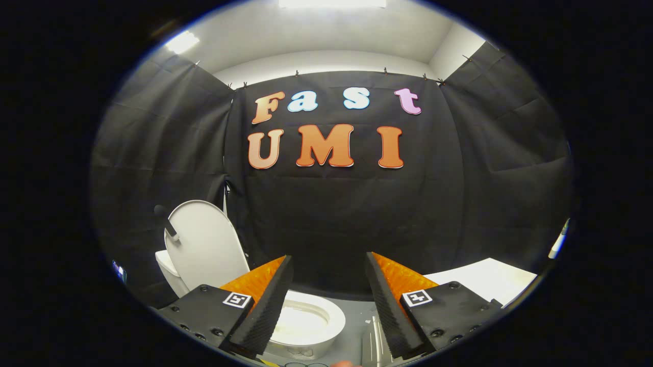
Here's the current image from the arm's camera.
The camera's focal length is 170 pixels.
<question>So how far away from us is the dark cloth wall at (326, 219) in this picture? Answer in inches. Answer in a sentence.</question>
<answer>The dark cloth wall at (326, 219) sits 44.6 in from the camera.</answer>
